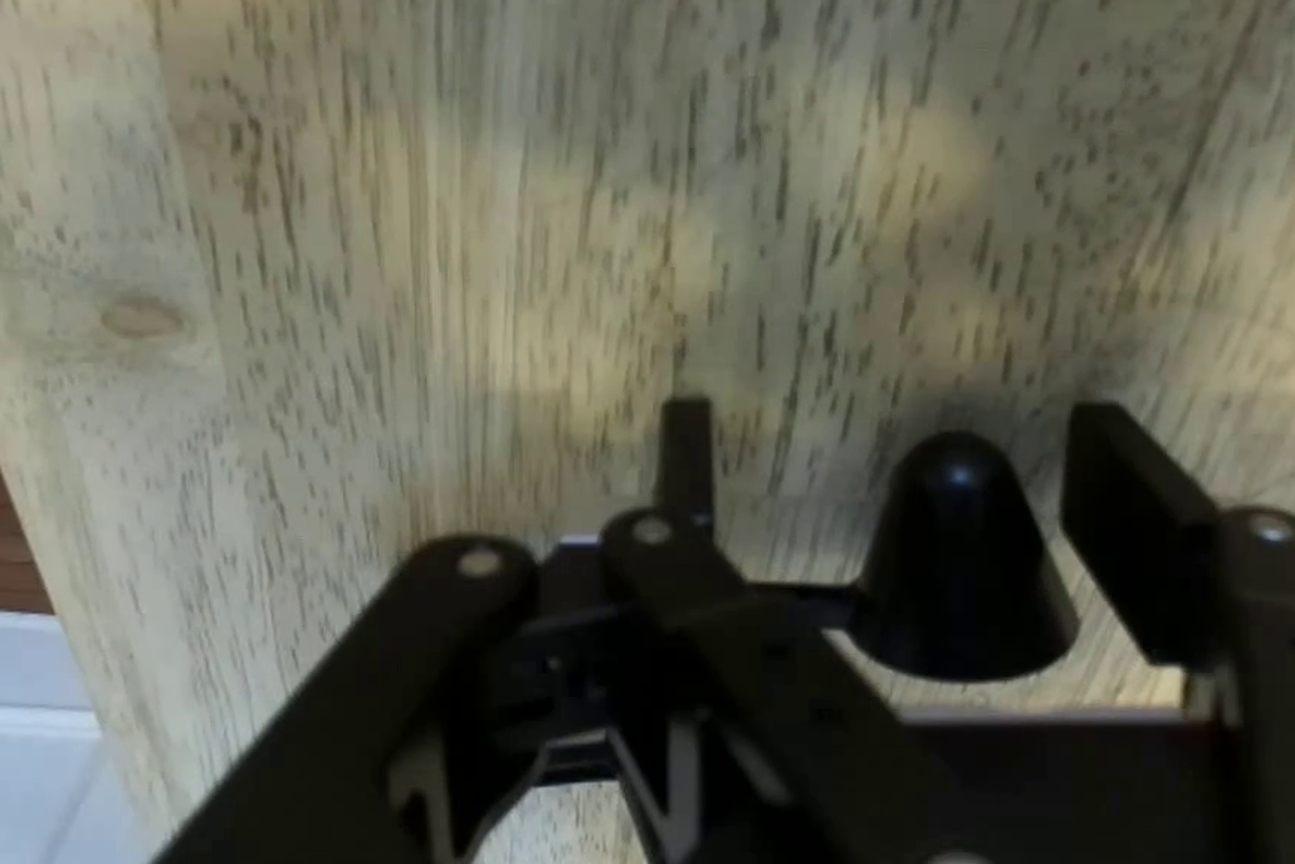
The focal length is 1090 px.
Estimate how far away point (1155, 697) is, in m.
0.211
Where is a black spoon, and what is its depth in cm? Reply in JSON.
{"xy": [961, 587], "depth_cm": 15.9}
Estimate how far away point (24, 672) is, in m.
1.522
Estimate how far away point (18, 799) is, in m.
1.413
